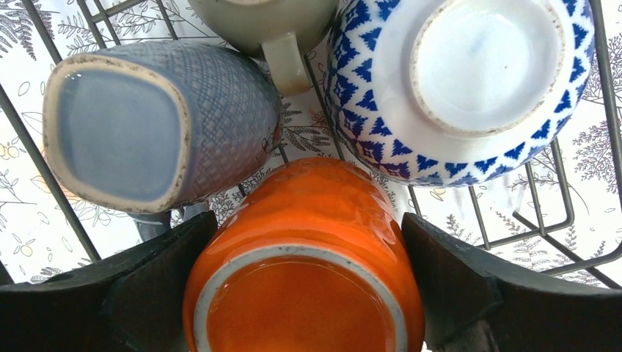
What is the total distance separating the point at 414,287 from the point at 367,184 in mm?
61

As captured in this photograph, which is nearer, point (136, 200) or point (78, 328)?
point (78, 328)

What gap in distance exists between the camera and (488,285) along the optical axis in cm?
7.5

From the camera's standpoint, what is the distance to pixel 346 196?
0.109 m

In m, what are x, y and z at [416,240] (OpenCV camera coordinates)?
(0.042, 0.024, 0.126)

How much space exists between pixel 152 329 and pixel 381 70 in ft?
0.360

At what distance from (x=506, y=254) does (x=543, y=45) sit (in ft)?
0.478

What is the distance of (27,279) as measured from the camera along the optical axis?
244 mm

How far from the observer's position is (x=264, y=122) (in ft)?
0.416

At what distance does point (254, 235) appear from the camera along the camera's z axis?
0.281 feet

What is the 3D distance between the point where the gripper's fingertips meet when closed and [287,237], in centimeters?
6.6

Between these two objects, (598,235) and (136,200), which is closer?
(136,200)

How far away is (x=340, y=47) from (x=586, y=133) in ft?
0.529

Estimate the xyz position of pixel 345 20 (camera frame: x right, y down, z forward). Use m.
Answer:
(0.012, -0.060, 0.119)

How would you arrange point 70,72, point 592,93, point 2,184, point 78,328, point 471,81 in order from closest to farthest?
1. point 78,328
2. point 70,72
3. point 471,81
4. point 592,93
5. point 2,184

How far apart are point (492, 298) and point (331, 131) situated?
0.137 meters

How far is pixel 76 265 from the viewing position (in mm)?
236

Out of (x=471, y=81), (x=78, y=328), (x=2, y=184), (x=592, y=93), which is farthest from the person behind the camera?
(x=2, y=184)

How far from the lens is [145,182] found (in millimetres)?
87

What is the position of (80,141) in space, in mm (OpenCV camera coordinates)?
(-64, -10, 86)

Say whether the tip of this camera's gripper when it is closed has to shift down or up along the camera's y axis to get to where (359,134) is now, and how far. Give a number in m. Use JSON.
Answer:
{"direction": "up", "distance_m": 0.037}

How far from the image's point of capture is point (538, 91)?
10.7 centimetres

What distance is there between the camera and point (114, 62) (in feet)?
0.265

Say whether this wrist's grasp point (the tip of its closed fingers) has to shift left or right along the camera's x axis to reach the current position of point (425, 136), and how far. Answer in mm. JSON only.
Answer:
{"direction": "right", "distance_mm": 44}

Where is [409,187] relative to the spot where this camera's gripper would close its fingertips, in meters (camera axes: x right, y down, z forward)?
(0.063, -0.014, 0.048)

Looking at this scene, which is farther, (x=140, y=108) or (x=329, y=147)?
(x=329, y=147)

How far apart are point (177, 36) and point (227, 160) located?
0.128m
